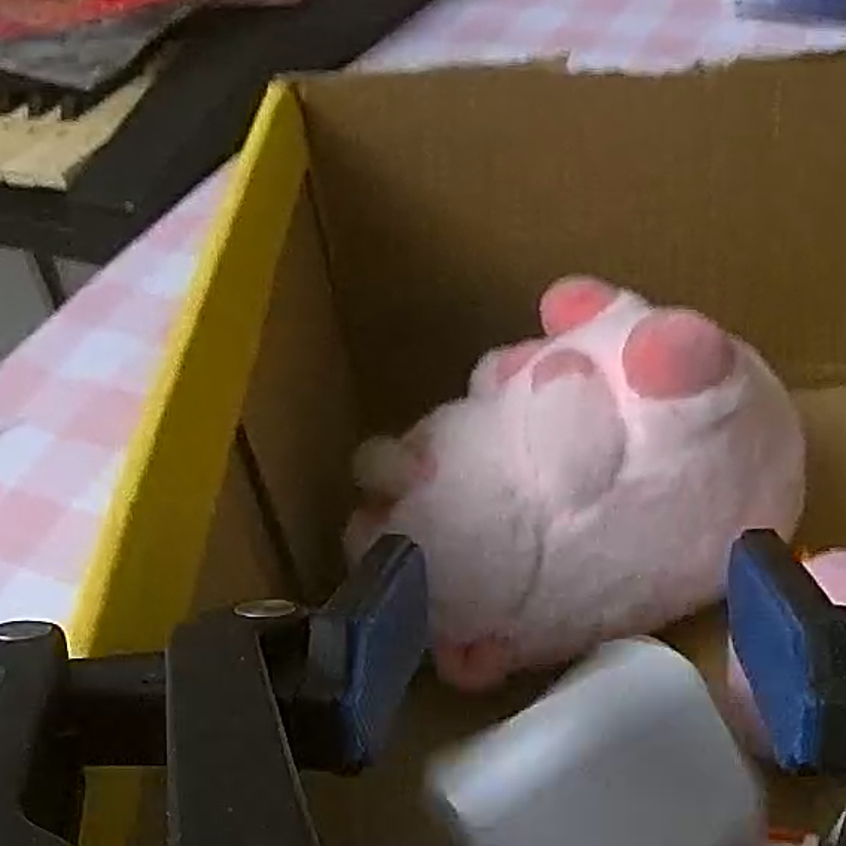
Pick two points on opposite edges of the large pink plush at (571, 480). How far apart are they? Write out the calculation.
Real span ≈ 7.8 cm
Endpoints: (475, 368), (688, 615)
Apparent span = √((688 − 475)² + (615 − 368)²) = 326 px
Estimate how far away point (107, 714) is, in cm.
8.9
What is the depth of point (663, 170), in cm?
29.1
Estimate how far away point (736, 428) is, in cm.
22.9
